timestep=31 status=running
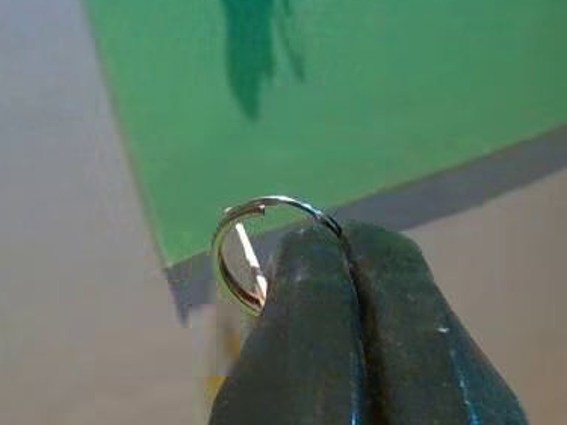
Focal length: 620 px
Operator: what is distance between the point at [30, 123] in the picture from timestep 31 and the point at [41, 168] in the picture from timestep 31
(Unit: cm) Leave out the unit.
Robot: 2.8
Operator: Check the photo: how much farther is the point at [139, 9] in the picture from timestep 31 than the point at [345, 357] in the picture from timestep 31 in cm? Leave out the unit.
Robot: 26.9
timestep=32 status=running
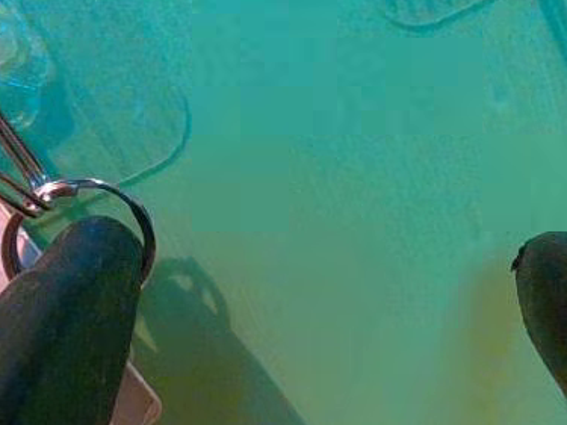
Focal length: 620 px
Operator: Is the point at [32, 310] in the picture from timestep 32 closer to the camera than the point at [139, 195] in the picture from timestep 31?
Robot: Yes
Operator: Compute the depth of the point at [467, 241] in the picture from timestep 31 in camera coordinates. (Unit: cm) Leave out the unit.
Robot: 53.0
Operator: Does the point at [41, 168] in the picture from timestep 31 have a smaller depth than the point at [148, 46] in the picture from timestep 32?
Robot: No
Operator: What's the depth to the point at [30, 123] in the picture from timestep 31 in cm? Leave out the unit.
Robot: 34.5
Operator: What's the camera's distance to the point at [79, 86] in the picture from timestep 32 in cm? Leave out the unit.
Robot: 10.6
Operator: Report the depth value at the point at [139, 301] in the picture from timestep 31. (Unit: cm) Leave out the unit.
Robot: 42.9
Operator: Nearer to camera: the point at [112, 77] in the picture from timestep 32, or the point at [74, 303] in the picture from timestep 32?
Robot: point at [74, 303] in the picture from timestep 32
